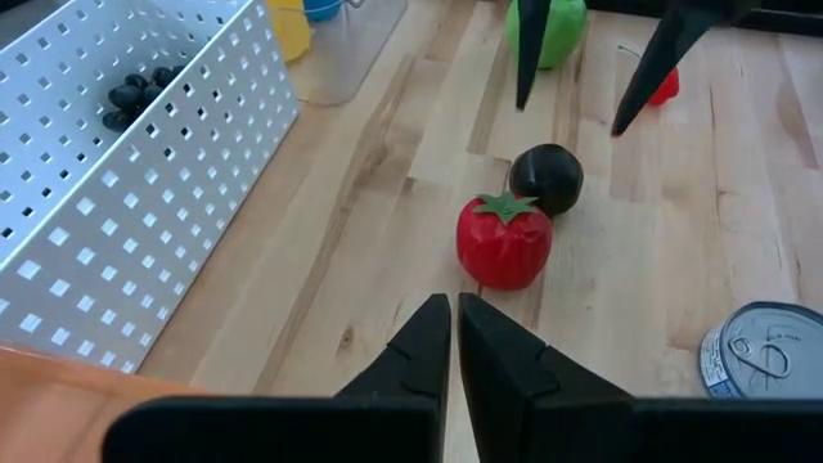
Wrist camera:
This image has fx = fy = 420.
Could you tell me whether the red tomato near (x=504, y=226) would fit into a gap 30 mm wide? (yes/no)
No.
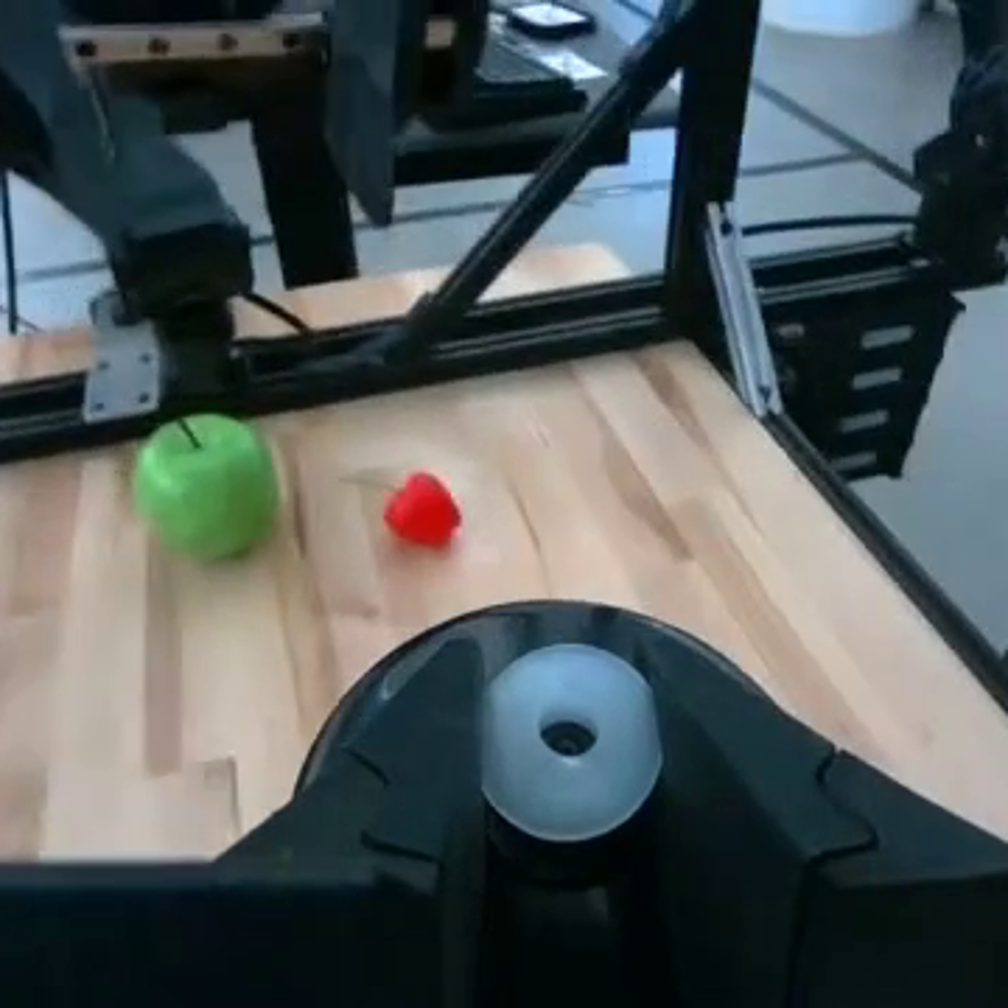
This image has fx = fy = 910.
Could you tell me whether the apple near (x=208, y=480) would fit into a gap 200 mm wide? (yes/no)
Yes.
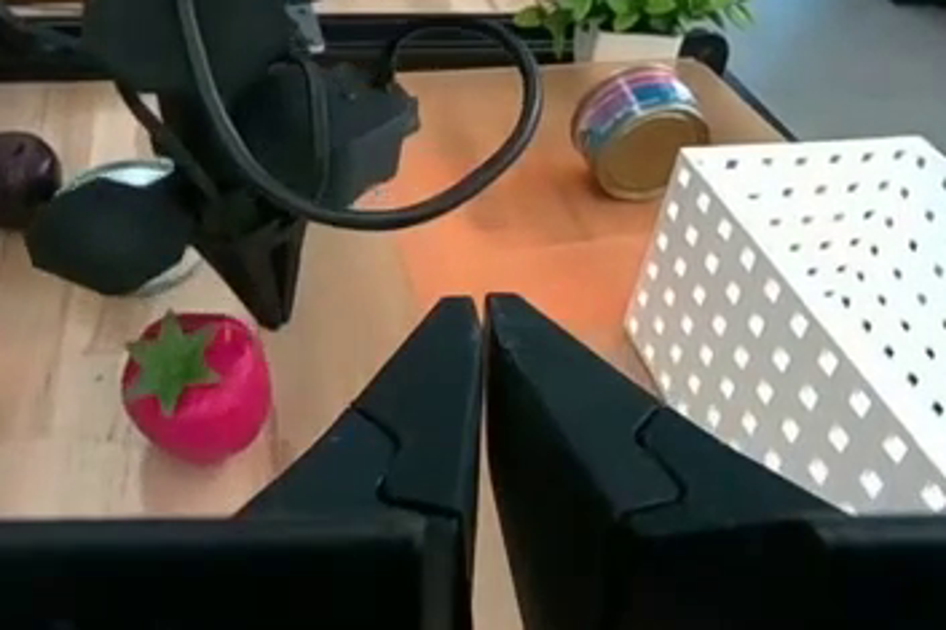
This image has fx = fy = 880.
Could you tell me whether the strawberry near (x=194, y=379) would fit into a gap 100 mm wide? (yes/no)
Yes.
